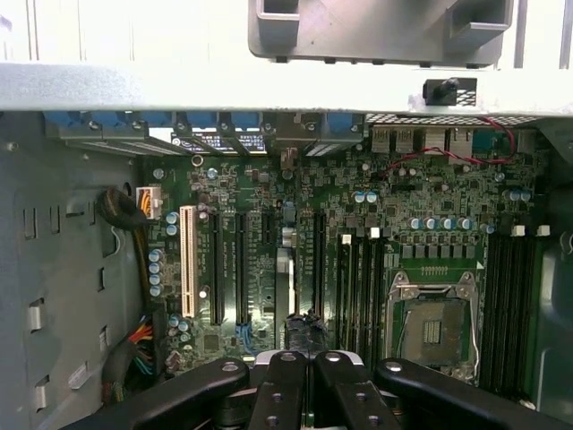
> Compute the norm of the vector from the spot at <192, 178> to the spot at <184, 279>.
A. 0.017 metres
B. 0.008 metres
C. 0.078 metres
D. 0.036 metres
C. 0.078 metres
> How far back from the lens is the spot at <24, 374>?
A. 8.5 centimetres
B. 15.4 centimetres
B. 15.4 centimetres
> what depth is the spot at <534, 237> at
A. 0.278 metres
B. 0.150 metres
A. 0.278 metres
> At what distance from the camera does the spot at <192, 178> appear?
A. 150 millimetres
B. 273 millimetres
B. 273 millimetres
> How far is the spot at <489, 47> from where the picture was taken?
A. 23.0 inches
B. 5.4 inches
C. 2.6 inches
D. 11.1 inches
D. 11.1 inches
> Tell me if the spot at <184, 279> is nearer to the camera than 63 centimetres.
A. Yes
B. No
A. Yes
